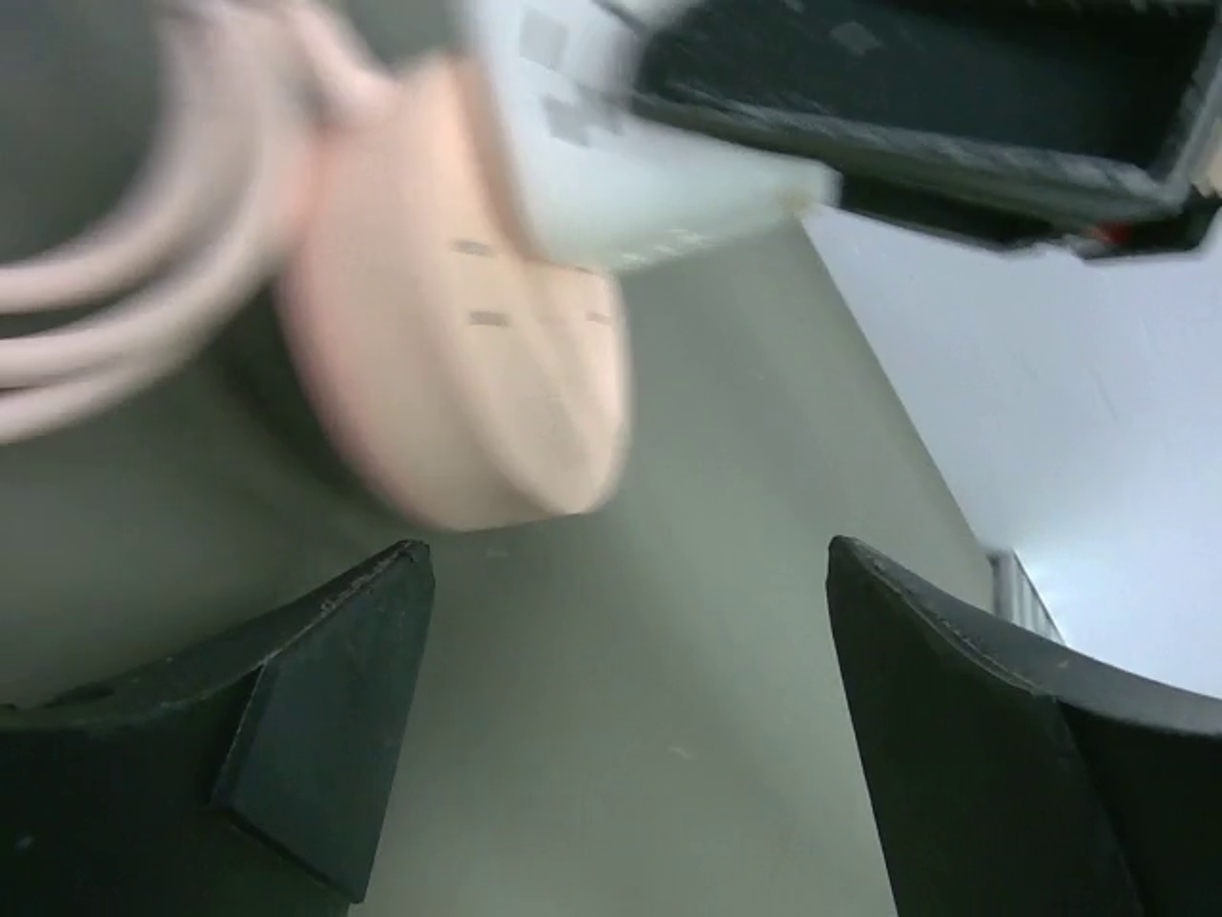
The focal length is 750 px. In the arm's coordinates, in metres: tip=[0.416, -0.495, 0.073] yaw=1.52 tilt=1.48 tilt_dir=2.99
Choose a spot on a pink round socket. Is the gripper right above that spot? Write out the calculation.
Pink round socket: pixel (468, 363)
Spot straight below the gripper: (469, 616)
Error right in the picture ≈ -0.046 m
Error up in the picture ≈ 0.019 m
Picture right, in the arm's axes = (cos(yaw), sin(yaw)) = (cos(1.52), sin(1.52)) = (0.051, 0.999)
Picture up, in the arm's axes = (-sin(yaw), cos(yaw)) = (-0.999, 0.051)
Move = error right × picture right + error up × picture up = -0.046 × (0.051, 0.999) + 0.019 × (-0.999, 0.051) = (-0.021, -0.045) m
Goal = tip + move = (0.416, -0.495) + (-0.021, -0.045) = (0.395, -0.540) m
Length of the move = √((-0.021)² + (-0.045)²) = 0.050 m
Lined up (within 0.02 m)? 0.050 ≥ 0.02, so no
